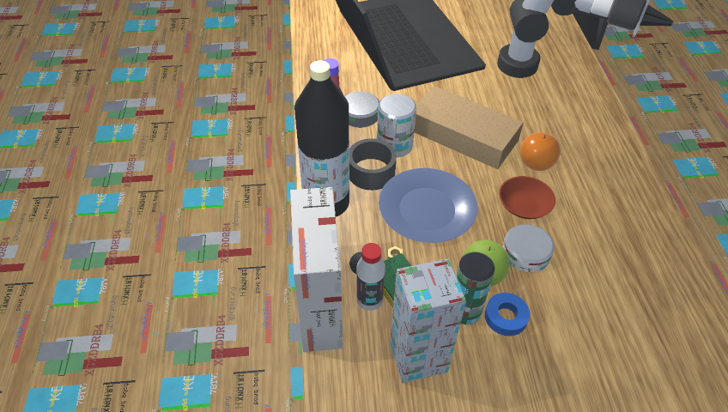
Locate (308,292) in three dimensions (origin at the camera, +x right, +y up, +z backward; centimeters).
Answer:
(-7.6, -11.8, -86.4)

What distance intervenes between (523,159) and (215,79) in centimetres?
153.3

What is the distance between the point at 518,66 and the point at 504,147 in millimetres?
292

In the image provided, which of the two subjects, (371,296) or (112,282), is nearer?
(371,296)

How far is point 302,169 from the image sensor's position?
1.097 meters

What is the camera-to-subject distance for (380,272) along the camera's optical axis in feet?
3.191

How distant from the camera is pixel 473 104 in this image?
4.285 ft

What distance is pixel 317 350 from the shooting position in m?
0.992

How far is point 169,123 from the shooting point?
2260mm

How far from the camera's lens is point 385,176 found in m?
1.197

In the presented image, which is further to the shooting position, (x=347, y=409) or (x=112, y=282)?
(x=112, y=282)

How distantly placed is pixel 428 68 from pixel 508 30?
27.2cm

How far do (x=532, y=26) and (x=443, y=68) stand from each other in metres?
0.215

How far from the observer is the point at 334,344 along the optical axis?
0.983 m

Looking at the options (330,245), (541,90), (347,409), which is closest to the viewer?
(330,245)

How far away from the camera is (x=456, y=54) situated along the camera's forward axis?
1483 millimetres

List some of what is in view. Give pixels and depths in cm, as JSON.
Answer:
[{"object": "laptop", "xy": [409, 41], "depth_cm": 151.2}]

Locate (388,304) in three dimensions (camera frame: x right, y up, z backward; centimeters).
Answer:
(4.1, -16.3, -105.1)
